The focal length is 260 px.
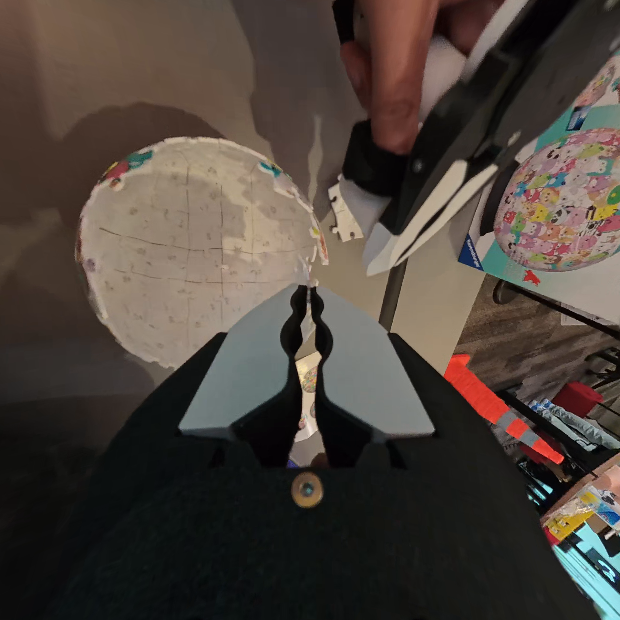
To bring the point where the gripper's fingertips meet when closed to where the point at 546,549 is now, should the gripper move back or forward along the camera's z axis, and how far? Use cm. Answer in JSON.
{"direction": "back", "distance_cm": 9.7}

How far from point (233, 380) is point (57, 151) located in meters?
0.19

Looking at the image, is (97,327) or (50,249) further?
(97,327)

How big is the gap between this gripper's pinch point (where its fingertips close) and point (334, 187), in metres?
0.13

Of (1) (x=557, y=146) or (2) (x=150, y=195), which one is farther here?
(1) (x=557, y=146)

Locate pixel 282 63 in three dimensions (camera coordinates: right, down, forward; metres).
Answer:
(-0.019, -0.168, 0.177)

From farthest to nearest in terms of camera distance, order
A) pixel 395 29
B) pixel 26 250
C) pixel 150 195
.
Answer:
1. pixel 26 250
2. pixel 150 195
3. pixel 395 29

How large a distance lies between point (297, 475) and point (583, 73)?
0.18 metres

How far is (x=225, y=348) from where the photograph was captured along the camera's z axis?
86mm

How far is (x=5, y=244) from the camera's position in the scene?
0.17 metres

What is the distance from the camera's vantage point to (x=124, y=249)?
14.7 cm

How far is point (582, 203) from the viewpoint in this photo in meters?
0.23

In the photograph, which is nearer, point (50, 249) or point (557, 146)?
point (50, 249)

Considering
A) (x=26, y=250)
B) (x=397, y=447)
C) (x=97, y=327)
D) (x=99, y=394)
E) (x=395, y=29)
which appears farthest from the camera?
(x=99, y=394)

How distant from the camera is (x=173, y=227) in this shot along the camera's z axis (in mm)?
179

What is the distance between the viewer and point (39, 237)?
0.558 ft

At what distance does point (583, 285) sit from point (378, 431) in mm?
288

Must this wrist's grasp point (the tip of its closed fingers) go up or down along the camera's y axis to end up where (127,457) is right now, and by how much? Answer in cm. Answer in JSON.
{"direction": "down", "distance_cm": 4.3}

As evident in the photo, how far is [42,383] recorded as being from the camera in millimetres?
212

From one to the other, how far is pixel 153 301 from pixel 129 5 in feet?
0.53

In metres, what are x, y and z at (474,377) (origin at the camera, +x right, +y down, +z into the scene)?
(1.050, 0.433, 1.656)

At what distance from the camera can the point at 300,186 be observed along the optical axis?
220 mm

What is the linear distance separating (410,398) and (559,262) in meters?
0.28

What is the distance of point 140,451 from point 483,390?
1928 millimetres

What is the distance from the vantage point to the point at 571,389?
122.07 inches

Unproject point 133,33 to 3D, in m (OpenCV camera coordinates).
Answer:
(-0.099, -0.155, 0.146)

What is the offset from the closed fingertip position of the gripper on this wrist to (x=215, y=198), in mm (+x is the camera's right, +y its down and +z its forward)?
(-65, -67, 38)
